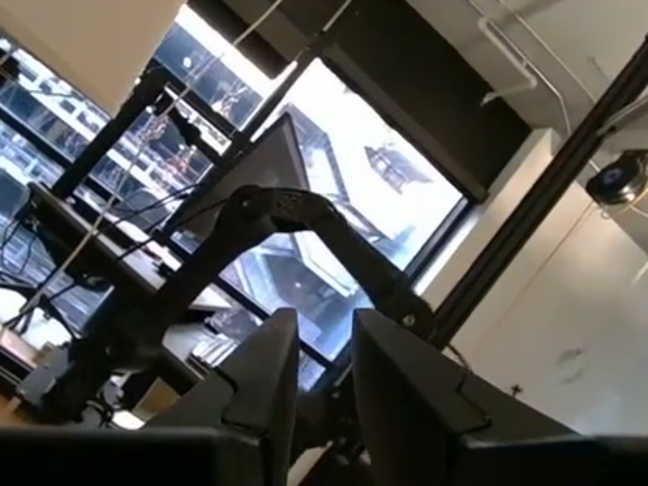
- How much distance separates the camera from the surface at (273, 139)?
[1] 0.7 m
[2] 1.2 m
- 2
- Which of the two, the surface at (574, 315) or the surface at (452, 376), is further from the camera?
[1] the surface at (574, 315)
[2] the surface at (452, 376)
- 1
- For this image, determine the depth of the surface at (412, 217).
[1] 1.8 m
[2] 3.7 m
[3] 0.8 m
[4] 7.9 m
- 2
- i need the depth for the surface at (337, 309)
[1] 3.7 m
[2] 2.5 m
- 1
- The surface at (396, 72) is how far from the camera?
[1] 3.6 m
[2] 2.2 m
- 1
- Please tell me the depth of the surface at (513, 293) as seen from the camera.
[1] 1.9 m
[2] 3.4 m
- 2
- Please give distance of the surface at (513, 293) from the surface at (574, 315).
[1] 0.1 m
[2] 0.3 m
[3] 0.2 m
[4] 0.4 m
- 4
- The surface at (273, 139) is how far from the surface at (412, 217)?
[1] 0.9 m
[2] 2.7 m
[3] 1.5 m
- 2
